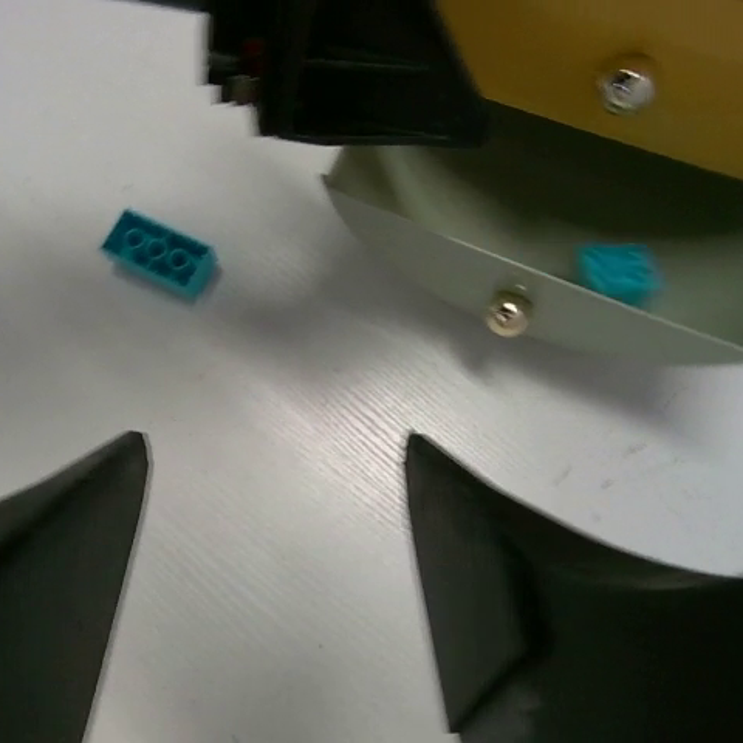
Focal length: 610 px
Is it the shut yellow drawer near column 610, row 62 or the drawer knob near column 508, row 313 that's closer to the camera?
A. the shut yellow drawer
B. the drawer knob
A
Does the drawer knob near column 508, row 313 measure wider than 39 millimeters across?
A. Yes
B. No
B
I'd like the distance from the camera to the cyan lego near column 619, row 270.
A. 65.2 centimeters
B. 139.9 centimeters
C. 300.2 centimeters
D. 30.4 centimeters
D
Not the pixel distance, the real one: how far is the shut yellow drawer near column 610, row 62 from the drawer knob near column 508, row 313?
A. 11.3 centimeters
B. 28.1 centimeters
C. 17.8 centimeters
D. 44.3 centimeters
A
